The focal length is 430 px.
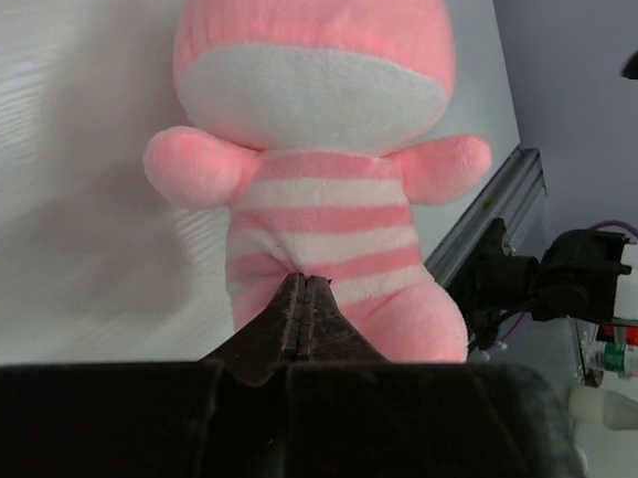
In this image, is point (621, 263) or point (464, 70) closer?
point (621, 263)

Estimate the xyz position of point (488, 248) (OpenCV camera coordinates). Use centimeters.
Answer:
(20.7, 1.2, 52.4)

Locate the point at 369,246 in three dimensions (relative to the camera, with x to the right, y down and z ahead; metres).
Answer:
(0.017, 0.003, 0.150)

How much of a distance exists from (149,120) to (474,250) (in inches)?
15.41

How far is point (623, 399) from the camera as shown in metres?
0.746

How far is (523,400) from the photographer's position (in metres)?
0.032

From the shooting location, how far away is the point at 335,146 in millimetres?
149

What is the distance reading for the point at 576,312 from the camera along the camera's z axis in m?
0.407

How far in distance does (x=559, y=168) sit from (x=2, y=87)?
2.370 ft

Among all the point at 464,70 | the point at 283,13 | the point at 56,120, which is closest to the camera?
the point at 283,13

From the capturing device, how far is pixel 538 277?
42.5 cm

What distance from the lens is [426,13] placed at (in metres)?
0.141

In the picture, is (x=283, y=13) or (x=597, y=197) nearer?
(x=283, y=13)

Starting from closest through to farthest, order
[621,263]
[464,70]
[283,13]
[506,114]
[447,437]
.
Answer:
[447,437] < [283,13] < [621,263] < [464,70] < [506,114]

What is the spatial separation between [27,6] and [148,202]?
97 mm

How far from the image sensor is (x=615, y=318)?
0.394 m

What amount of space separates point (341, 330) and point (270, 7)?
9.7 cm

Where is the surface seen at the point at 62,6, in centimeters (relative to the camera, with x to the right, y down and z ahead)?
(-11.5, -10.5, 19.2)

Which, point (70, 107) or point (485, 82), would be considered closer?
point (70, 107)

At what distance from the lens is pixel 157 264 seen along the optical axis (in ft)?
0.739

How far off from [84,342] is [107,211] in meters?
0.062

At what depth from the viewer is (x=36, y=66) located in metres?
0.185

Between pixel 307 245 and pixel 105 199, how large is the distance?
119 mm
